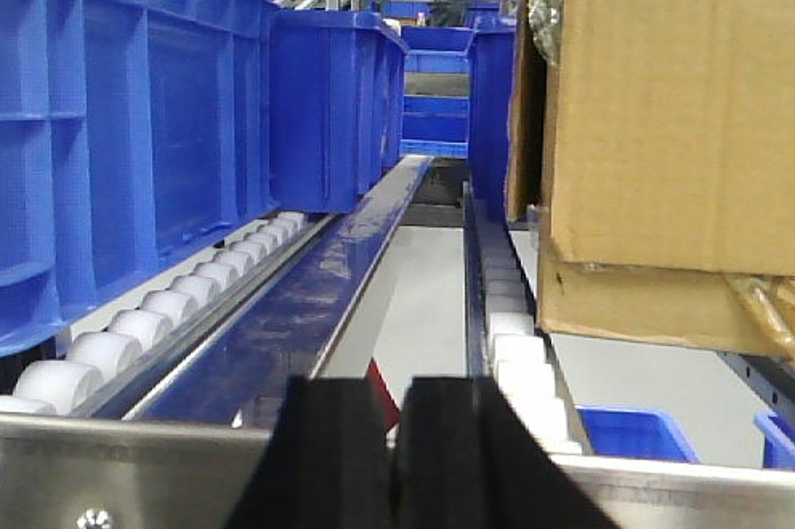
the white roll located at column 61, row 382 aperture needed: 17 millimeters
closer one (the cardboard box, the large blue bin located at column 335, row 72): the cardboard box
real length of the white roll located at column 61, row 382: 26 millimeters
